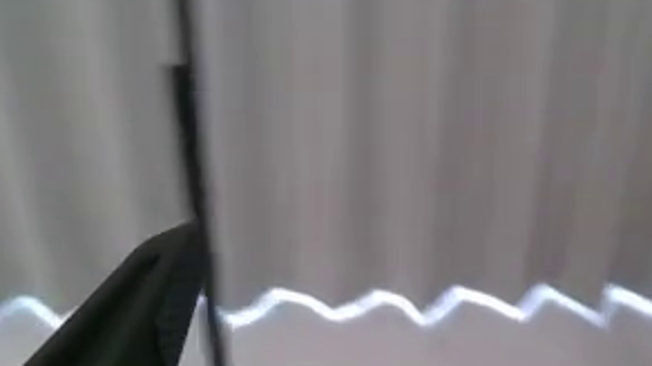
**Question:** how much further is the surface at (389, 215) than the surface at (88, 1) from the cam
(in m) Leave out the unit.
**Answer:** 0.21

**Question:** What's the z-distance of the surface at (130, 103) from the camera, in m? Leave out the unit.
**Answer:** 1.42

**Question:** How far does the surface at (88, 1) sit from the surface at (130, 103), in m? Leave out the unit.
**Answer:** 0.19

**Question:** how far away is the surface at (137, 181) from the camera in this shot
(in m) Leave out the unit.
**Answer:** 1.48

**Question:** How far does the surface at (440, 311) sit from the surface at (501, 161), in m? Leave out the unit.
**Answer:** 0.37

